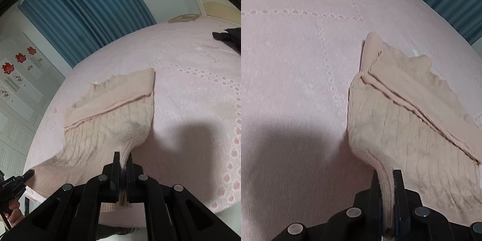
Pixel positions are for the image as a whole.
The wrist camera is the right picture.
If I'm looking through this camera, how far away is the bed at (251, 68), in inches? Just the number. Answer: 8.9
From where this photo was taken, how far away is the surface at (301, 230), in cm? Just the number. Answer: 6.5
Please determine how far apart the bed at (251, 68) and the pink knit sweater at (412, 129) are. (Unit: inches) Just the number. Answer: 11.1
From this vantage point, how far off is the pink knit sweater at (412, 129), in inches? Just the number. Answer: 12.7
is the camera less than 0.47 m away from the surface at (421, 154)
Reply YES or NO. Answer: YES
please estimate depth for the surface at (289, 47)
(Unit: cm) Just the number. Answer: 28.3
